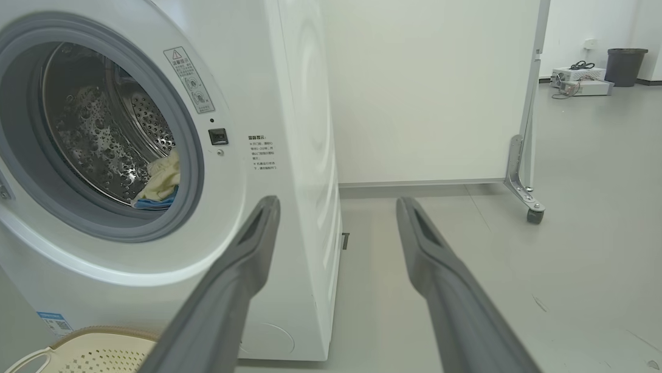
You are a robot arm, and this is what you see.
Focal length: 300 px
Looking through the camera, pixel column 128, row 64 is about 36.0 centimetres away.
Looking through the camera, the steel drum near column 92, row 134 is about 70.3 centimetres away.
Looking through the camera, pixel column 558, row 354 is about 54.3 centimetres away.
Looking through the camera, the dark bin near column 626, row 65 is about 282.3 centimetres away.
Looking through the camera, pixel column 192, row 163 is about 41.2 centimetres away.
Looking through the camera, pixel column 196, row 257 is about 48.5 centimetres away.
